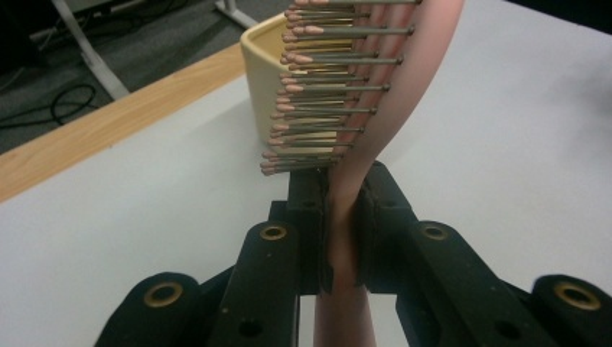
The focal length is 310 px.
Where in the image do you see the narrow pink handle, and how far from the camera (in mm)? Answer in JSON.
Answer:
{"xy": [344, 239], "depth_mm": 88}

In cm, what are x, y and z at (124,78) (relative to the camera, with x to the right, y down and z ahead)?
(-83.0, -43.5, 142.5)

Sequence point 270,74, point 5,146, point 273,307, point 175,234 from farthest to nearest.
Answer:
point 5,146 → point 175,234 → point 270,74 → point 273,307

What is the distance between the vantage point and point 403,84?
0.071 metres

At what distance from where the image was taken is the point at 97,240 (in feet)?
0.848

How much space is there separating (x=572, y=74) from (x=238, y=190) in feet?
1.414

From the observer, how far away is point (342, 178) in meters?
0.086

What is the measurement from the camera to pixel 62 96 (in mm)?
1352

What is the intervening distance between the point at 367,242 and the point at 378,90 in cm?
3.8

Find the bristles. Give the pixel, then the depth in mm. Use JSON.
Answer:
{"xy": [325, 94], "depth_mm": 84}

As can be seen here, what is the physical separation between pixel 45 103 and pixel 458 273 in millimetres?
1731

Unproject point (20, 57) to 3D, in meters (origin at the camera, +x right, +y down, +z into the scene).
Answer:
(-1.148, -0.470, 1.255)

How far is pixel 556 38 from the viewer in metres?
0.440

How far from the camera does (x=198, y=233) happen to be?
0.859 feet

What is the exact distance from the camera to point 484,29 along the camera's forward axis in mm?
455

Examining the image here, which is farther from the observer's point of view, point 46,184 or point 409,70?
point 46,184

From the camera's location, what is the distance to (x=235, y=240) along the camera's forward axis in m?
0.258

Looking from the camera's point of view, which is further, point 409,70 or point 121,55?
point 121,55

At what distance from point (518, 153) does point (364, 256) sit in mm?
306
